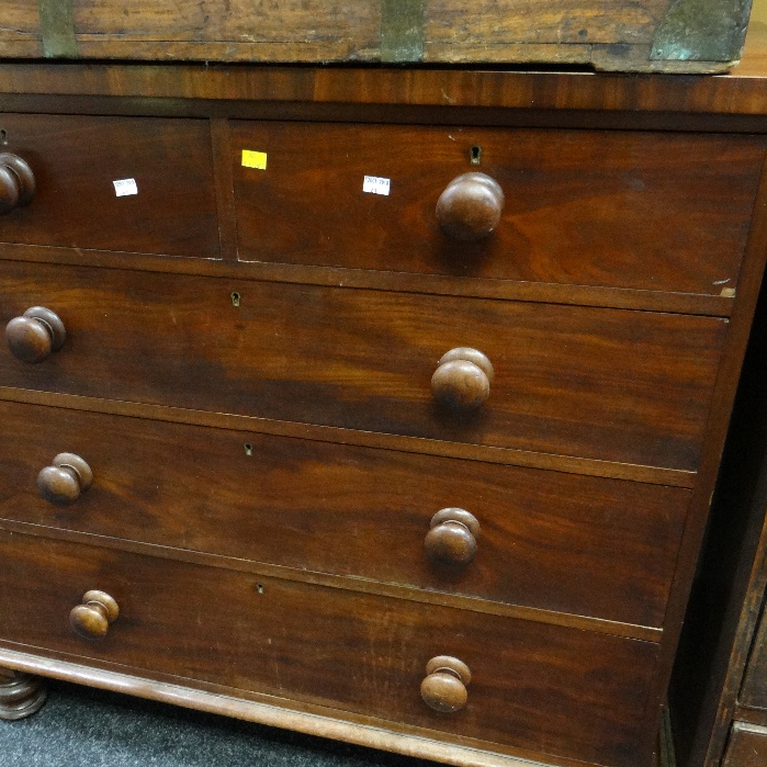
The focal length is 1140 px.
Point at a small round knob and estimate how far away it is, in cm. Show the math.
Pixel: (470, 207)
Edges: (449, 236), (491, 178)
Apparent span = √((491 - 449)² + (236 - 178)²) = 72 px
Real span ≈ 6.2 cm
Distance from the camera = focal length · real span / apparent span = 1140 · 6.2 / 72 = 98.2 cm
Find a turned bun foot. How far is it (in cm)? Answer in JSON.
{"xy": [13, 694], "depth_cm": 150.1}
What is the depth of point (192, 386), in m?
1.193
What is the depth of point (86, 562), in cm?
135.7
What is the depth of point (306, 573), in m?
1.262
